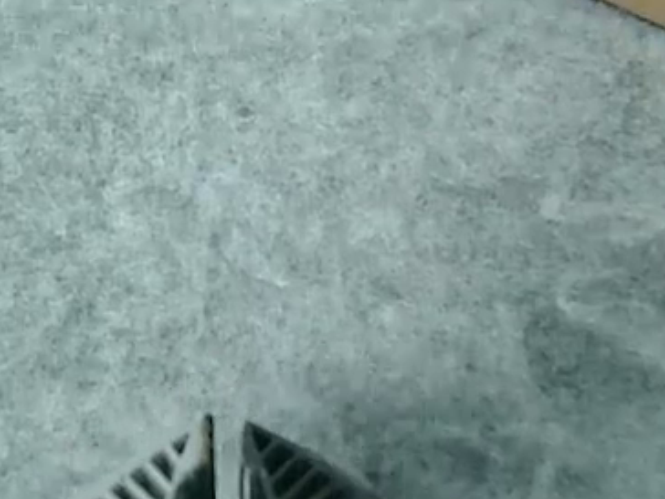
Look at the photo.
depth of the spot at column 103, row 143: 18.4 cm
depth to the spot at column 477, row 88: 18.7 cm
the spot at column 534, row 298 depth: 16.6 cm
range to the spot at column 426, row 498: 15.0 cm
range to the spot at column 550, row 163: 17.8 cm
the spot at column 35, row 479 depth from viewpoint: 15.3 cm
